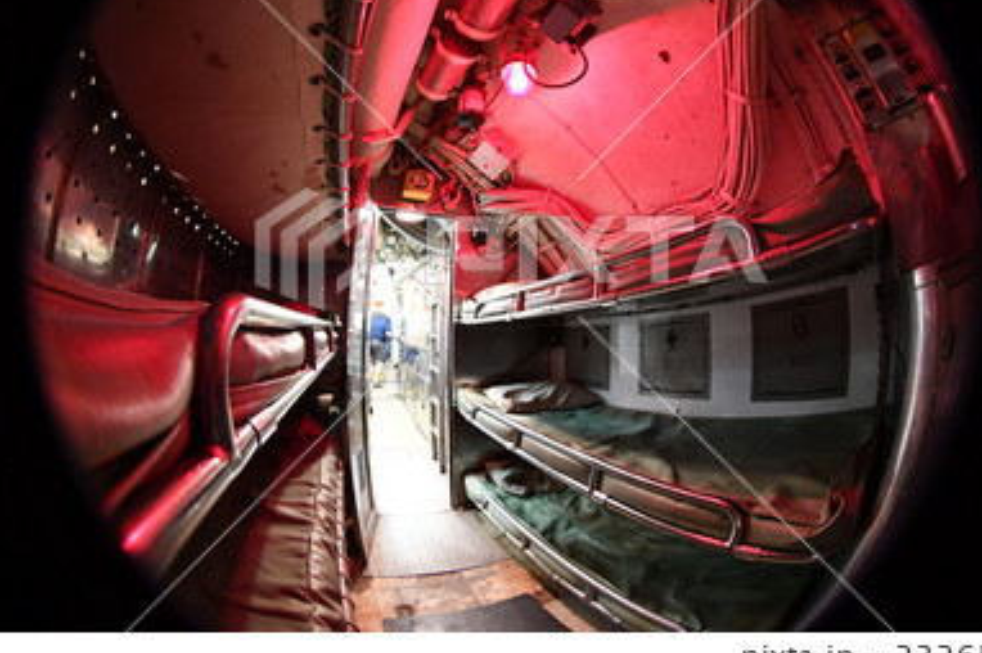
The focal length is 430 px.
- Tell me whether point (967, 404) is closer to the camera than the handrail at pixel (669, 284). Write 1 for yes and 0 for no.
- 1
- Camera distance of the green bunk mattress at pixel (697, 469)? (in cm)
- approx. 132.1 centimetres
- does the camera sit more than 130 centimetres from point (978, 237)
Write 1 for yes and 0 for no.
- 0
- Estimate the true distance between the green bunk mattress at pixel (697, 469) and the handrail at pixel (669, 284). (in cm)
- approx. 58.7 centimetres
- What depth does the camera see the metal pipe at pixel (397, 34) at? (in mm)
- approx. 1256 millimetres
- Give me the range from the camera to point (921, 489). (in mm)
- approx. 879 millimetres
